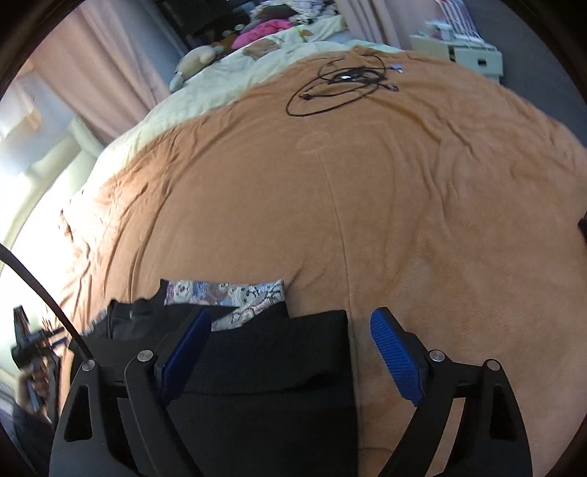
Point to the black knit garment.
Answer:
[278, 352]

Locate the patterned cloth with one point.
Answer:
(227,291)

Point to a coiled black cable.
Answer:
(341, 83)

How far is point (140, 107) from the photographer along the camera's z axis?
99.5cm

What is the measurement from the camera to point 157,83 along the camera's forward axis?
2.942ft

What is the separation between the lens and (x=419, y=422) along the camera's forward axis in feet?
0.14

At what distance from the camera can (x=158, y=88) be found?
921 mm

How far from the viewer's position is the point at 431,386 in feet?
0.18

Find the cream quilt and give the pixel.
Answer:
[219,79]

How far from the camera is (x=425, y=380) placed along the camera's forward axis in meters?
0.06

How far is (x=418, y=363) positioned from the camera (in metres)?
0.07
